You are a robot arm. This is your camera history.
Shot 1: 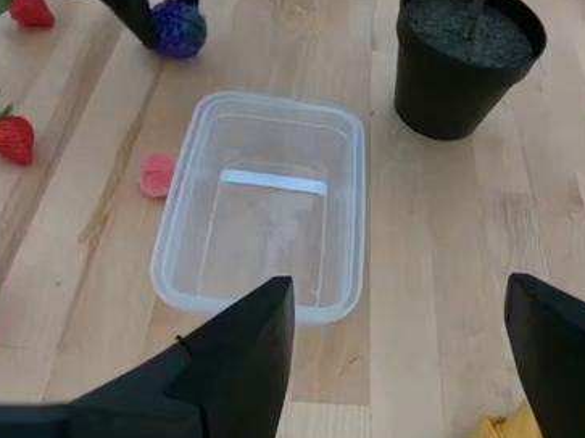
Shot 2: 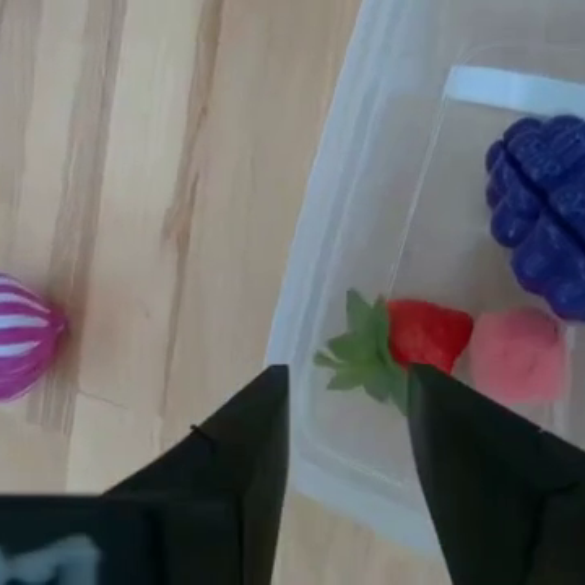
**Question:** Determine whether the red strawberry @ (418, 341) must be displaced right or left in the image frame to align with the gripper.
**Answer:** Left

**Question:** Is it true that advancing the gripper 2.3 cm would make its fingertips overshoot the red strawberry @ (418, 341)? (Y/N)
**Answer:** N

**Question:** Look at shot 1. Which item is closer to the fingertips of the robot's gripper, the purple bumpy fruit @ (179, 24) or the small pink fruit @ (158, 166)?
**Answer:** The small pink fruit

